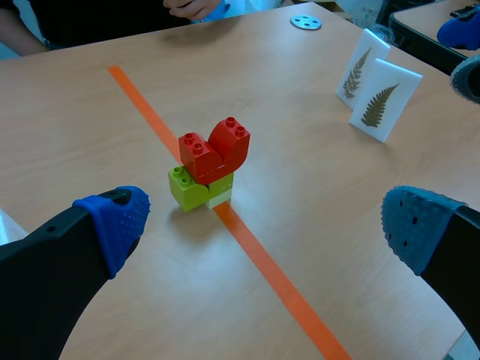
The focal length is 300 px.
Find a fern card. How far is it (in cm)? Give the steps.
Pixel: (391, 84)
Opposite edges: (363, 130), (399, 66)
Size in pixels = sqrt((399 - 363)^2 + (130 - 66)^2) = 73 px
Actual size ≈ 10.0 cm
Depth = focal length * actual size / size in pixels = 300 * 10.0 / 73 = 41.1 cm
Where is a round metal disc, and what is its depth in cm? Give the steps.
Pixel: (304, 22)
Opposite edges: (290, 20), (321, 24)
Size in pixels = sqrt((321 - 290)^2 + (24 - 20)^2) = 31 px
Actual size ≈ 6.9 cm
Depth = focal length * actual size / size in pixels = 300 * 6.9 / 31 = 66.8 cm
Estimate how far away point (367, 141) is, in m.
0.43
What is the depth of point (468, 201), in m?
0.38
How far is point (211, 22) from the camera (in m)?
0.60
